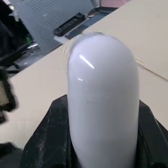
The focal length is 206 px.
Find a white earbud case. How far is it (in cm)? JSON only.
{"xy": [103, 109], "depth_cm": 5.8}
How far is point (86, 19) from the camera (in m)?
1.09
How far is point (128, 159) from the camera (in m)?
0.06
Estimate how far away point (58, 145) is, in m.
0.06
